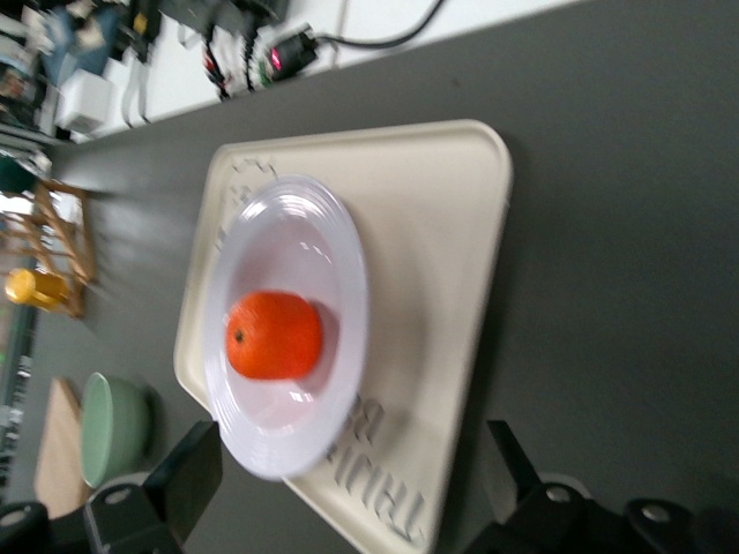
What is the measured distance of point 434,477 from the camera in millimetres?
254

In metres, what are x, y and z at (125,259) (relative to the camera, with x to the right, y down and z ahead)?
(-0.407, -0.032, 0.728)

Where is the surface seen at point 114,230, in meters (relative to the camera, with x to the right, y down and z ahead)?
(-0.462, -0.087, 0.794)

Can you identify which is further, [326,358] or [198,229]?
[198,229]

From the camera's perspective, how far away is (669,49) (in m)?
0.199

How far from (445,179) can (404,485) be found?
188mm

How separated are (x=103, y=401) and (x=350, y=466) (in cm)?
43.5

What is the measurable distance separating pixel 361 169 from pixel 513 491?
26.1 centimetres

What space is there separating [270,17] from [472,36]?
27.2 centimetres

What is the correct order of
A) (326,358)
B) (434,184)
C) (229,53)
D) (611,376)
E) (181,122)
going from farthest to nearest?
(181,122)
(229,53)
(326,358)
(434,184)
(611,376)

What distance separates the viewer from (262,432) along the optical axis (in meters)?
0.346

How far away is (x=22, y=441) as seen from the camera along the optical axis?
3.849ft

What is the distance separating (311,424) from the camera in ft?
1.003

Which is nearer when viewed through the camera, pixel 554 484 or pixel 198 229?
pixel 554 484

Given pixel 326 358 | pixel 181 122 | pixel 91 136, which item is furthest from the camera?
pixel 91 136

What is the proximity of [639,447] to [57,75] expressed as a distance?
1373 mm

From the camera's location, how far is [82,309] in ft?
2.906

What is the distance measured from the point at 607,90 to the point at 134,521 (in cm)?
25.0

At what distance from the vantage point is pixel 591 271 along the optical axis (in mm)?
211

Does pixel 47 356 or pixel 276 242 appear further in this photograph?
pixel 47 356

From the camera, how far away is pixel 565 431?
0.210 meters

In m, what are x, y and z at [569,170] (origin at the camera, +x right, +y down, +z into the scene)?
(0.099, -0.055, 0.224)

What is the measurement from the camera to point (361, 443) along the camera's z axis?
0.298 metres
